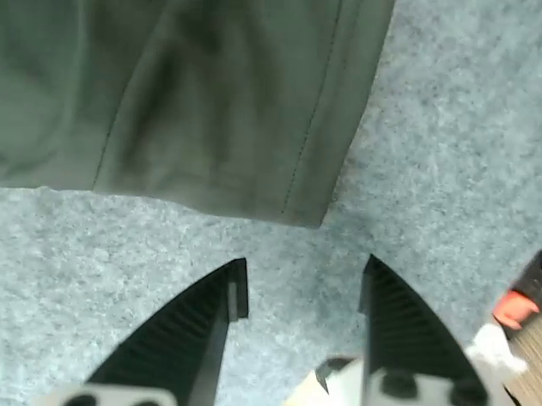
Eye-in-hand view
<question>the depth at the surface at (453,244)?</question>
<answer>approx. 185 millimeters</answer>
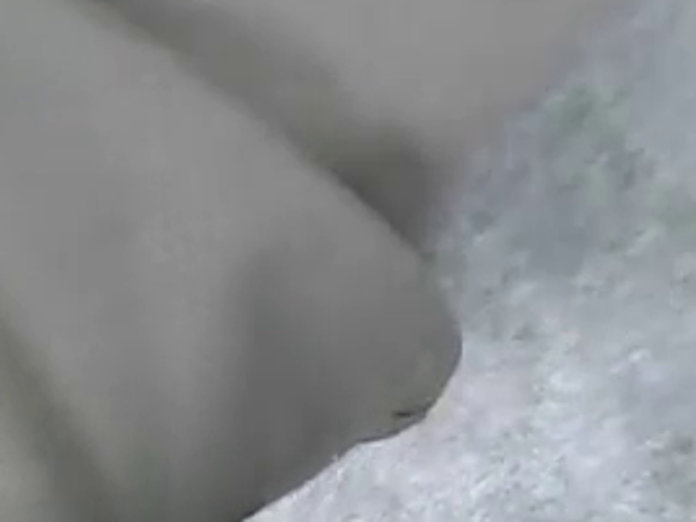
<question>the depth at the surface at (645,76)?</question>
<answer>approx. 202 millimeters</answer>
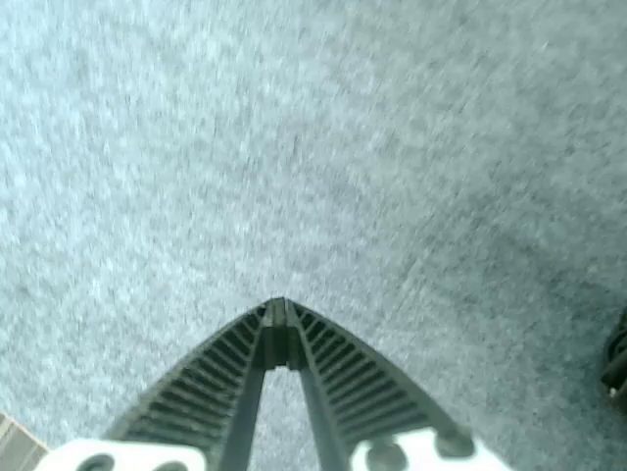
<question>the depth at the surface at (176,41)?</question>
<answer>approx. 318 millimeters</answer>
